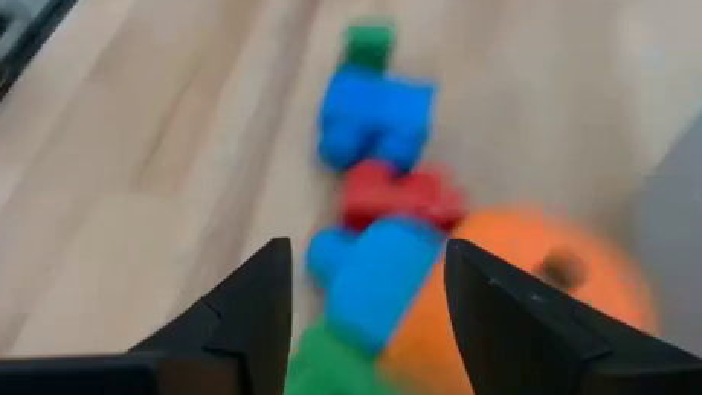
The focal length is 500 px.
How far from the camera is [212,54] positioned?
0.34 m

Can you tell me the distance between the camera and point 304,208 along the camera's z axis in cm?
28.1

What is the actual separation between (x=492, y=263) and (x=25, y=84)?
333 millimetres

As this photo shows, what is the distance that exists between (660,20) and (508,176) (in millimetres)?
223

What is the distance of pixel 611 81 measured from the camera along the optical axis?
362 mm

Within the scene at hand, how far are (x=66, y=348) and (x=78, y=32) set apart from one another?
0.23m

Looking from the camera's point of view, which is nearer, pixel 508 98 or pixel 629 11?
pixel 508 98

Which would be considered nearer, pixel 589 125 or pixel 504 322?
pixel 504 322

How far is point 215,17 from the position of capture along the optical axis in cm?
35.8

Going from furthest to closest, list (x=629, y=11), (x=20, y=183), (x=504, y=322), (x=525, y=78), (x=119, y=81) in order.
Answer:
(x=629, y=11) → (x=525, y=78) → (x=119, y=81) → (x=20, y=183) → (x=504, y=322)

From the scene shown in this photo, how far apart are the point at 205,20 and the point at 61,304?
0.22 meters

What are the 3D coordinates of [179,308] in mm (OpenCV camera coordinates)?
(-86, 56, 245)

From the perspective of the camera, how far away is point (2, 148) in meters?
0.28

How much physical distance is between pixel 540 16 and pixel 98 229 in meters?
0.36

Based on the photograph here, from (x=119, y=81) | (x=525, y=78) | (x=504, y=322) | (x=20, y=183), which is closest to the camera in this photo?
(x=504, y=322)

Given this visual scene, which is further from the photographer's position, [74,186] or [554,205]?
[554,205]

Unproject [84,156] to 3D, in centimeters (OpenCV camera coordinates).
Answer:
(-15.9, -2.5, 28.5)

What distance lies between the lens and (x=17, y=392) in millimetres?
34

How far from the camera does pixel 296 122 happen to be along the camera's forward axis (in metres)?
0.31

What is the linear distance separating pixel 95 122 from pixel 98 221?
72mm

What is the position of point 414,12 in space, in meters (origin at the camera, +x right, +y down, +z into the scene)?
(0.049, -0.145, 0.382)

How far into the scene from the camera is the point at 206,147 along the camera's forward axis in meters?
0.30

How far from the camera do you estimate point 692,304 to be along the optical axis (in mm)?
227
